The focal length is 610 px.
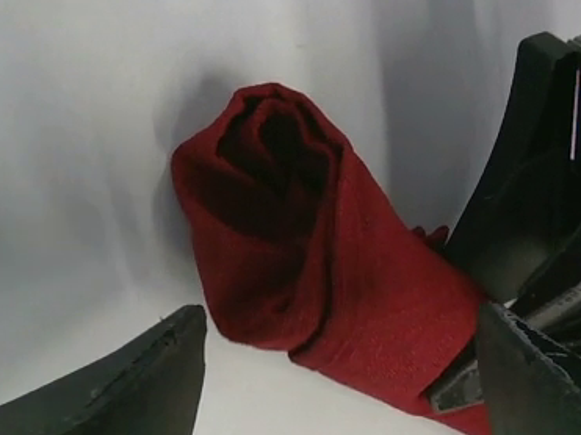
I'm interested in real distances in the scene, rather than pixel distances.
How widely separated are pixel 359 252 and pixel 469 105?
0.108 m

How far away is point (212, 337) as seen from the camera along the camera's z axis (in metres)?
0.180

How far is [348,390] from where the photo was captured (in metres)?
0.223

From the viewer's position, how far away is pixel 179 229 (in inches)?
6.64

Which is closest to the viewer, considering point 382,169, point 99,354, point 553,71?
point 99,354

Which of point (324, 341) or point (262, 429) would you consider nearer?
point (324, 341)

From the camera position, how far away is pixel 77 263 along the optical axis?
0.152 meters

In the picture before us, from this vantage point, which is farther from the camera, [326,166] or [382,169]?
[382,169]

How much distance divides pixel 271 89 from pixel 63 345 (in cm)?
8.2

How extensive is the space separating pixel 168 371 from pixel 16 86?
0.230 feet

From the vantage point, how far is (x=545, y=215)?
20.7 cm

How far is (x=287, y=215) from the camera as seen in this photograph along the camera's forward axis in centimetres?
17.4

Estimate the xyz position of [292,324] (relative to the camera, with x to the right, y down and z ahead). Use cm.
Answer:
(0.0, 2.9, 16.6)

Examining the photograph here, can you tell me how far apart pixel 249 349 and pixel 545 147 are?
0.118m

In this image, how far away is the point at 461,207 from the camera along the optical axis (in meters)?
0.256

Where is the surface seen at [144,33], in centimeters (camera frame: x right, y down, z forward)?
(-3.5, -4.5, 15.4)

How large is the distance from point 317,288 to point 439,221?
0.317 feet

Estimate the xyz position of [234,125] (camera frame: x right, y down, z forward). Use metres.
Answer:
(-0.015, -0.024, 0.167)

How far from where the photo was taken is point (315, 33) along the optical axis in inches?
7.46

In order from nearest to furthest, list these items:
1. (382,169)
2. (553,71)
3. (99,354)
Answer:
(99,354) < (553,71) < (382,169)

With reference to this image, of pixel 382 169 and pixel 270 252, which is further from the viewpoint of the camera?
pixel 382 169

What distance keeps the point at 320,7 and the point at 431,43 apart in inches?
2.22

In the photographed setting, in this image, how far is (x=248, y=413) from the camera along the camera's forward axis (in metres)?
0.192
